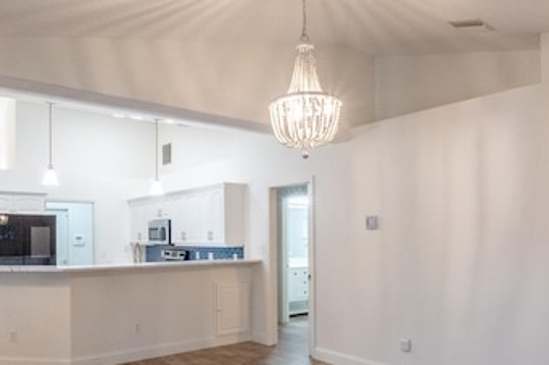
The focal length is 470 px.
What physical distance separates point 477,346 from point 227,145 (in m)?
5.19

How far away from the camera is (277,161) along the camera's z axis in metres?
6.05

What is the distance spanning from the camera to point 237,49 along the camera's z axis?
14.7 ft

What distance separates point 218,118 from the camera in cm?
438

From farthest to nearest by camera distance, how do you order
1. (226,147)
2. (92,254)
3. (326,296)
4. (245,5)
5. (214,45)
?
(92,254), (226,147), (326,296), (214,45), (245,5)

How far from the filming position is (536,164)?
138 inches

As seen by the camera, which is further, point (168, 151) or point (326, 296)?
point (168, 151)

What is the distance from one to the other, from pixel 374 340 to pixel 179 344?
243cm

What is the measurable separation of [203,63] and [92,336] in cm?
310

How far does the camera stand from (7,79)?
139 inches

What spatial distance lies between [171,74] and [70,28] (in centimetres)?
83

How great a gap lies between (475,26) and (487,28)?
0.30ft

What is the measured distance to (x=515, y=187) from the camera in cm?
361

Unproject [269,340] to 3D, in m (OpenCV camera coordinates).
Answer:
(-0.06, 2.07, 5.94)

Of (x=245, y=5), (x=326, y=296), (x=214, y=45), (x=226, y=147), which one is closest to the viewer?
(x=245, y=5)

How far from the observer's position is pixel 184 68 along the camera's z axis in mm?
4195

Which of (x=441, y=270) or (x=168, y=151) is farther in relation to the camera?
(x=168, y=151)

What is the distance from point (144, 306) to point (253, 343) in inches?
60.6

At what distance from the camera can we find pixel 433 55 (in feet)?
15.9

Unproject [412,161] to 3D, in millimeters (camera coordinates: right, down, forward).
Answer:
(1320, -186, 4405)

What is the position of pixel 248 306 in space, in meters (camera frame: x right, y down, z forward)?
(-0.34, 1.71, 6.28)

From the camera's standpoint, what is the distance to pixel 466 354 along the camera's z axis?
378 centimetres

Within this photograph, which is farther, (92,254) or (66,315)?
(92,254)
